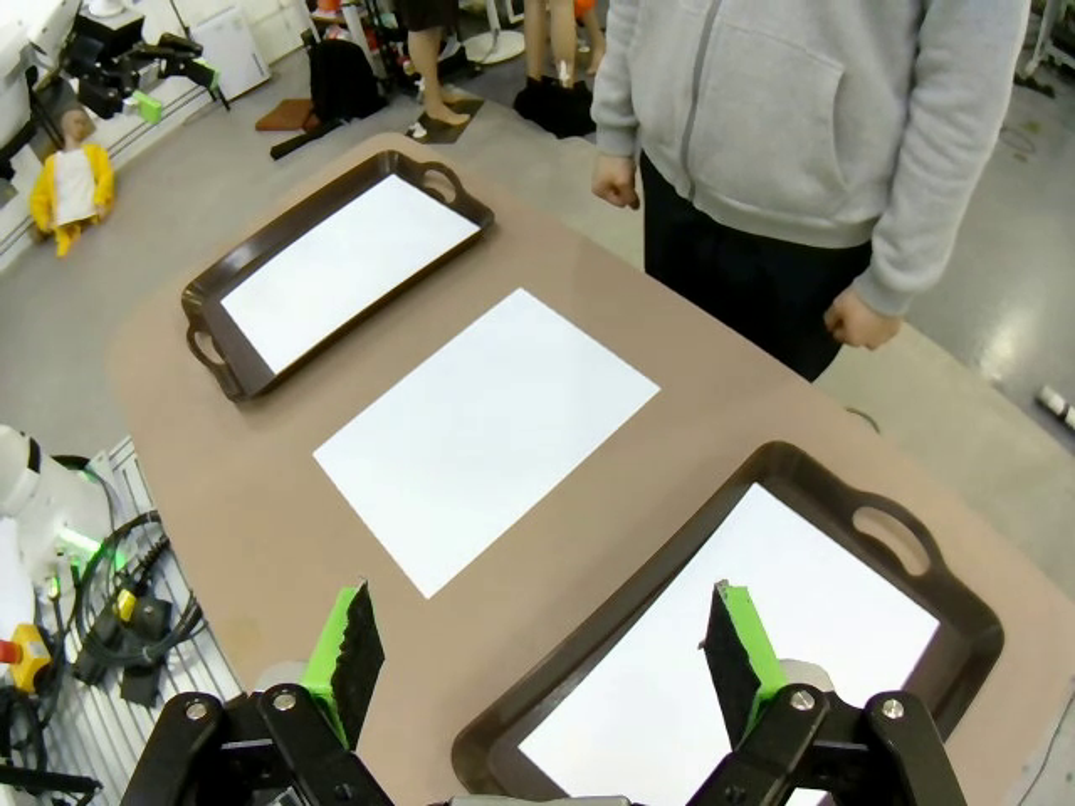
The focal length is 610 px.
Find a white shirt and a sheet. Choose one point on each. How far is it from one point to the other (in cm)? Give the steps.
White shirt: at (76, 185), depth ≈ 271.3 cm
Sheet: at (449, 457), depth ≈ 57.6 cm
Gap across the image ≈ 313.4 cm
Depth gap = 271.3 − 57.6 = 213.7 cm
Distance = √(gap across the image² + depth gap²) = √(313.4² + 213.7²) = 379.3 cm
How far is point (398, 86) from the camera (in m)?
2.814
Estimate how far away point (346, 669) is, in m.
0.111
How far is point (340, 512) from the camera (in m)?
0.562
